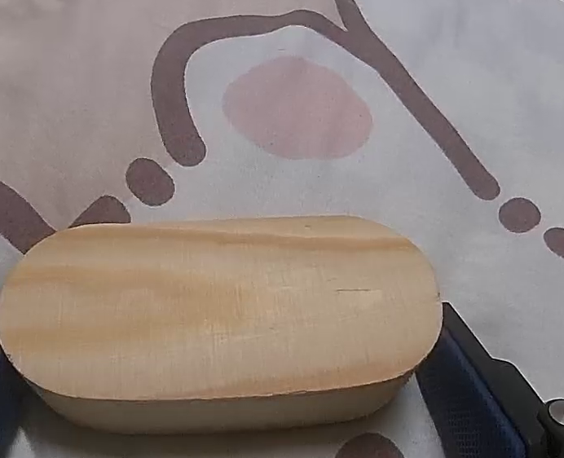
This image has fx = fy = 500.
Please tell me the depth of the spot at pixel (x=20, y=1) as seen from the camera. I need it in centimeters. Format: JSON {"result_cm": 16.7}
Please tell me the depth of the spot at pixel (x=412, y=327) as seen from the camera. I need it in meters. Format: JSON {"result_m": 0.089}
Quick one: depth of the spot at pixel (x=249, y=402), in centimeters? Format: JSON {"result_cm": 8.1}
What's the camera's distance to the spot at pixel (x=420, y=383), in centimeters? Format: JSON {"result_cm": 10.3}
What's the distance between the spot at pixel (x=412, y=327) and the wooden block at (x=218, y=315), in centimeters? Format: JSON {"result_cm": 3.5}
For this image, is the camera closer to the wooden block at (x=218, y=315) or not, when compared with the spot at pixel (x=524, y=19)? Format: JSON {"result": true}
